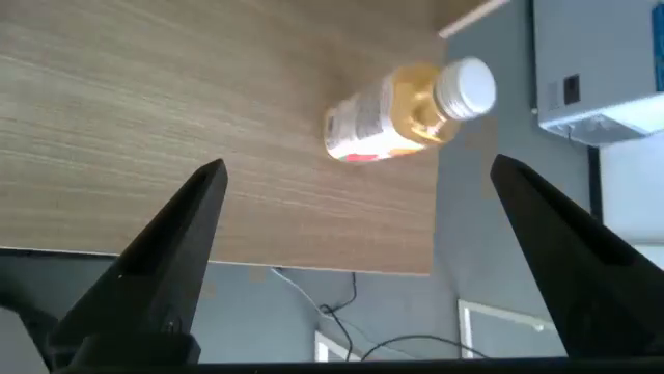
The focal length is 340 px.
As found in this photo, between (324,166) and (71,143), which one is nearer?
(71,143)

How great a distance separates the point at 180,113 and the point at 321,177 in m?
0.141

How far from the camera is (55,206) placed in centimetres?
23.3

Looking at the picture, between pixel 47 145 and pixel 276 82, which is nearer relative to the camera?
pixel 47 145

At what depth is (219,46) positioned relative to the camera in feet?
1.000

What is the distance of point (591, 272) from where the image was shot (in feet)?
0.254

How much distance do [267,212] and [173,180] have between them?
83 mm

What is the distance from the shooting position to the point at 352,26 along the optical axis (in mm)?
386

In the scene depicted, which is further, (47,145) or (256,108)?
(256,108)

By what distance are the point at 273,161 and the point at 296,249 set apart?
0.086 metres

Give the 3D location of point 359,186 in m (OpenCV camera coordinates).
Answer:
(0.032, 0.000, 0.367)

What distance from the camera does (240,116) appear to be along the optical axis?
308 mm

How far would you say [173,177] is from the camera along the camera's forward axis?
275mm

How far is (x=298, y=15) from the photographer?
1.154ft

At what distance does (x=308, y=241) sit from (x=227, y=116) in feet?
0.453

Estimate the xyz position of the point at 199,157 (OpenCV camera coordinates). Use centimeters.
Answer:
(-11.0, -2.5, 28.6)

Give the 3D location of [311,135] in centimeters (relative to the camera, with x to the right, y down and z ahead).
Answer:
(-1.8, -5.2, 34.4)

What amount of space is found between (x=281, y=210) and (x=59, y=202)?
0.547ft

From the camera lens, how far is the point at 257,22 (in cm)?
32.7

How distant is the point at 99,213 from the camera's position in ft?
0.805

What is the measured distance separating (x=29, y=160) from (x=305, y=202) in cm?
21.1
